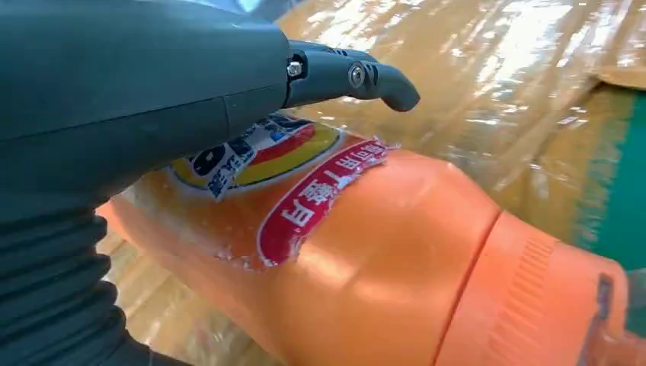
Which one's nearer, point (526, 116) or point (183, 335)?
Point (183, 335)
What's the distance from my viewpoint to point (413, 117)?
21.2 centimetres
Estimate how far from the lens point (524, 143) is.
17.5 centimetres
How far away from the viewer does point (541, 108) sit?
18.6 centimetres
From where this photo was taken, how far away is point (149, 309)?
17.6 centimetres
How far is it from point (486, 139) over to point (183, 335)?
19.1 centimetres
Looking at this photo, what's the depth of point (486, 139)?
18.3 centimetres
